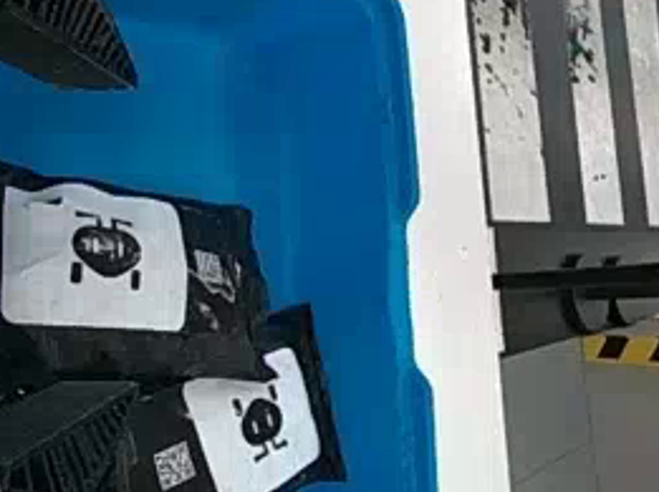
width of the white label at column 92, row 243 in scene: 63 mm.
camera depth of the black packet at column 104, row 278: 189 mm.
